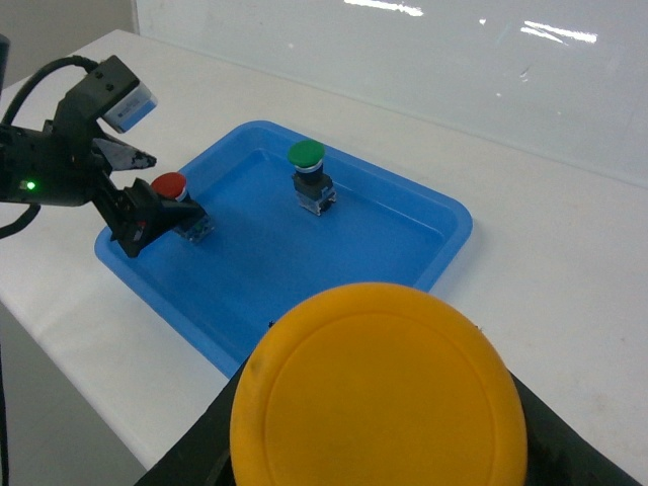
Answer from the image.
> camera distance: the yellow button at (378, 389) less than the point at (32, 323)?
yes
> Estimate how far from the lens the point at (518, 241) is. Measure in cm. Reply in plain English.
Measured from the camera, the point at (518, 241) is 39 centimeters away.
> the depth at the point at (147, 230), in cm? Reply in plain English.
The estimated depth of the point at (147, 230) from the camera is 36 centimeters.
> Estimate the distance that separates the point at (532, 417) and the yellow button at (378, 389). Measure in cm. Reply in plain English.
The point at (532, 417) and the yellow button at (378, 389) sit about 3 centimeters from each other.
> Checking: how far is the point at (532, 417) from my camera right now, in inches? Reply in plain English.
In camera coordinates, the point at (532, 417) has a depth of 3 inches.
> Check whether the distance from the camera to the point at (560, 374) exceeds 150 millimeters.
yes
